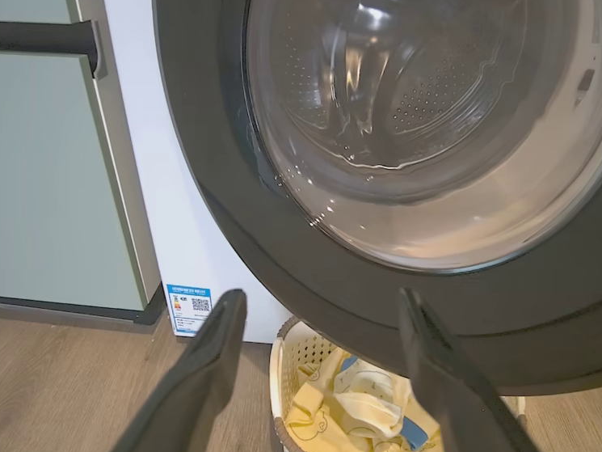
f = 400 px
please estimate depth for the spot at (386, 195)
The spot at (386, 195) sits about 19.1 inches away.
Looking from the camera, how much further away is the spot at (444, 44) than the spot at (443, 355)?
The gap is 12.4 inches.
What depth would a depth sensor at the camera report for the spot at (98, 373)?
The camera is 25.4 inches from the spot at (98, 373).
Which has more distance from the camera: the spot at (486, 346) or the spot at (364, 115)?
That would be the spot at (364, 115).
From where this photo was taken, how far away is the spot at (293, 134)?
I'd estimate 17.8 inches.
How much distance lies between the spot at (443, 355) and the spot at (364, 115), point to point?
They're about 15.8 inches apart.
